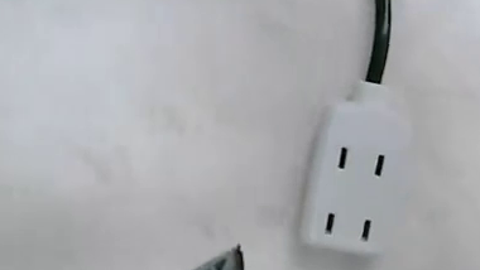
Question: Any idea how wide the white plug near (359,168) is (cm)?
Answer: Maybe 3cm.

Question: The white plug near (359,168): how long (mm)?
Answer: Around 56mm, longest side.

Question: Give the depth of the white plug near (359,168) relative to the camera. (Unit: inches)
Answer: 7in or so.

